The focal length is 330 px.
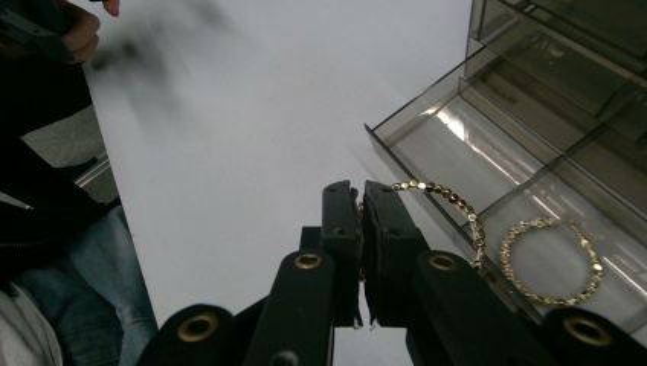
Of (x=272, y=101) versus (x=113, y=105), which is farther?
(x=113, y=105)

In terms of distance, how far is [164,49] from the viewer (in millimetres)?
341

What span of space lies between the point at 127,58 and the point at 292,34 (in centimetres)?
19.5

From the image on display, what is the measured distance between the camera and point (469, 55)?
199 millimetres

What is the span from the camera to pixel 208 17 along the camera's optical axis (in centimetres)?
34.1

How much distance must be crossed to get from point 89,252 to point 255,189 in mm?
274

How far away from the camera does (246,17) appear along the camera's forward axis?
12.63 inches

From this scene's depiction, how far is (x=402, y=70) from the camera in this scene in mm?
239

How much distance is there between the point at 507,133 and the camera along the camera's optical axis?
0.643 feet

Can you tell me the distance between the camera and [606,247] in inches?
6.24

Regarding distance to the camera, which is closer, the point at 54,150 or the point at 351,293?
the point at 351,293

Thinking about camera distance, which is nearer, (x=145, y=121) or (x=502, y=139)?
(x=502, y=139)

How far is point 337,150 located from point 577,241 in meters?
0.143

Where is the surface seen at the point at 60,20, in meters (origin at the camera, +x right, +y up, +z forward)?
(-0.226, 0.141, 0.284)

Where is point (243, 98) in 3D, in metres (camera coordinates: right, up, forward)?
(-0.066, 0.072, 0.277)

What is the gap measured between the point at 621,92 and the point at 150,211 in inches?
11.39

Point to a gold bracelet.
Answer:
(446, 200)

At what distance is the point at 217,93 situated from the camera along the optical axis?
0.289 m
